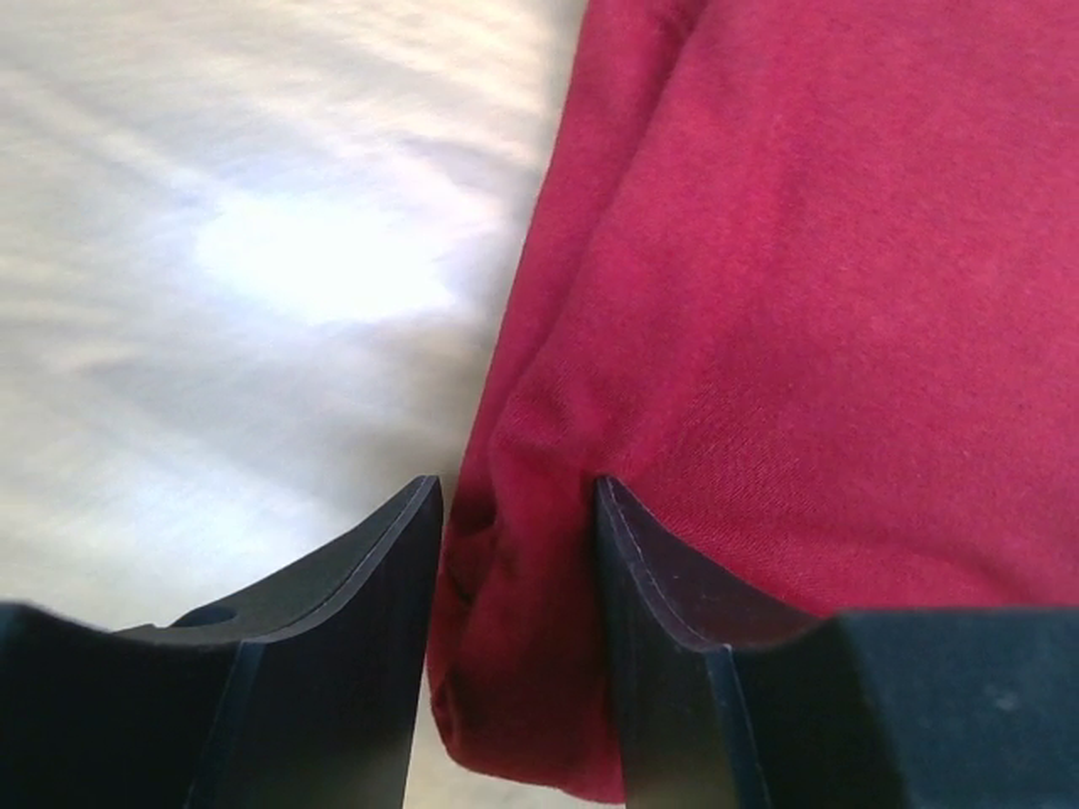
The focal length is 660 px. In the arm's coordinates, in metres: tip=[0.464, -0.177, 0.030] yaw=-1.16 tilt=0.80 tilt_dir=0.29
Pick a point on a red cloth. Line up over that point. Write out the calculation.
Red cloth: pixel (793, 316)
Where the gripper would land: (515, 495)
Error right in the picture ~ 0.062 m
Error up in the picture ~ 0.040 m
Picture right, in the arm's axes = (cos(yaw), sin(yaw)) = (cos(-1.16), sin(-1.16)) = (0.399, -0.917)
Picture up, in the arm's axes = (-sin(yaw), cos(yaw)) = (0.917, 0.399)
Move = error right * picture right + error up * picture up = 0.062 * (0.399, -0.917) + 0.040 * (0.917, 0.399) = (0.061, -0.041) m
Goal = tip + move = (0.464, -0.177) + (0.061, -0.041) = (0.525, -0.218) m
Length of the move = sqrt(0.061**2 + (-0.041)**2) = 0.073 m
Lined up before the move (within 0.02 m)? 0.073 >= 0.02, so no
